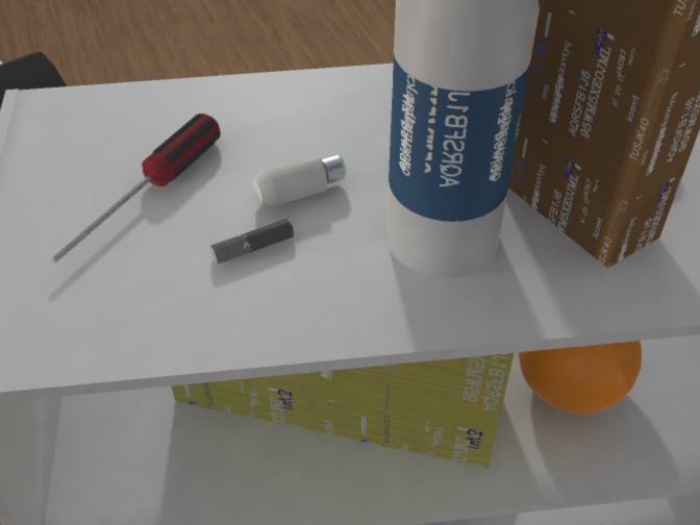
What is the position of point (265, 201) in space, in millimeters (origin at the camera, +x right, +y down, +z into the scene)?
(-47, -33, 463)

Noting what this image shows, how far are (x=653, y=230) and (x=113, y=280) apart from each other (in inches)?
11.11

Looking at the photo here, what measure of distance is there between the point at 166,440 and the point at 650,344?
0.354m

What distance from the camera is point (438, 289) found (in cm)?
43.0

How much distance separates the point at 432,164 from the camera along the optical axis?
38.3cm

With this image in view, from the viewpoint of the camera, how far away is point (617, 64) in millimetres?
374

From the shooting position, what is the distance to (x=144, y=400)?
1.932 feet

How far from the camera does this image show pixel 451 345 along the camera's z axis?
1.329 ft

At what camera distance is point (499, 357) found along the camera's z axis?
18.40 inches

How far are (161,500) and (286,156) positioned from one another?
0.762ft

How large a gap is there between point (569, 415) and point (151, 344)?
1.011ft

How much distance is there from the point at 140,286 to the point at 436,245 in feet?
0.501

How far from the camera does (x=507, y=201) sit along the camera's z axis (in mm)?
475

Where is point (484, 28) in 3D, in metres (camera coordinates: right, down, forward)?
(0.053, -0.092, 0.333)

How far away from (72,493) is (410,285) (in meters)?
0.272

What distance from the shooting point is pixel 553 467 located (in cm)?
55.3

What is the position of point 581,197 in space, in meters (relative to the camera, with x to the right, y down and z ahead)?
(0.118, -0.033, 0.432)

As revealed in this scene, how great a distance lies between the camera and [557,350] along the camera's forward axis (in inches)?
21.18
